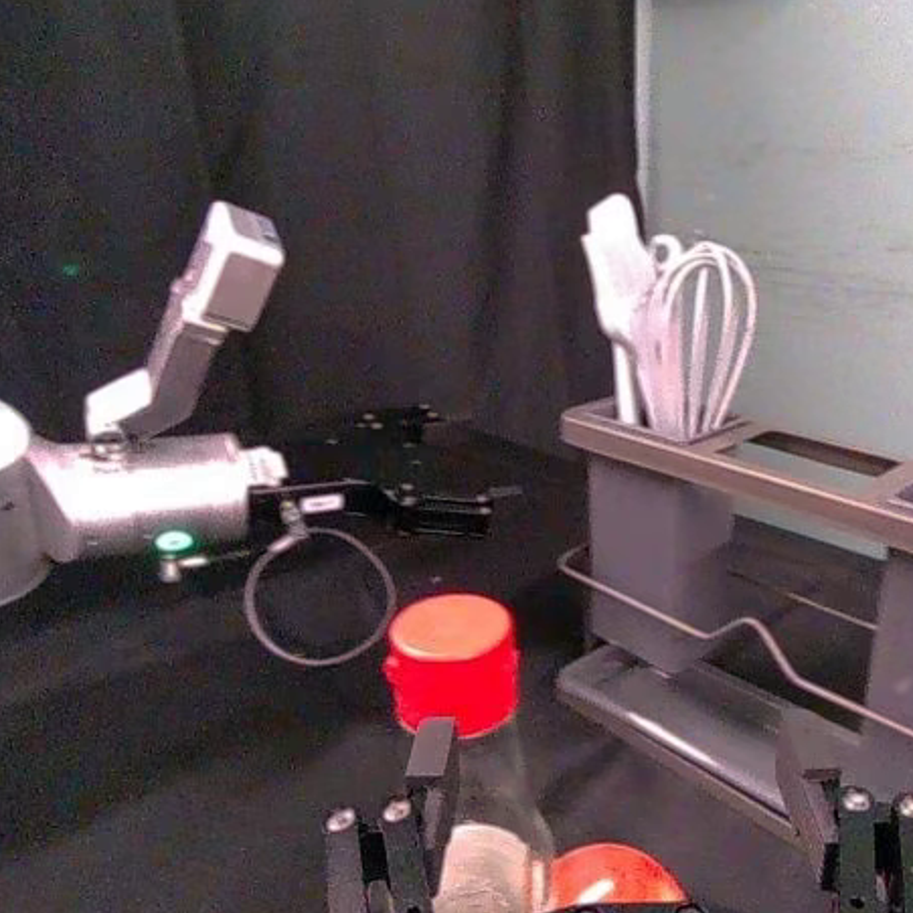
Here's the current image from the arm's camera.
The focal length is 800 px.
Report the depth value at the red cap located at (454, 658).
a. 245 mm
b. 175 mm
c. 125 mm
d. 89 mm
b
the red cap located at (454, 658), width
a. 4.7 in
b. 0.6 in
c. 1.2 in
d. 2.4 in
c
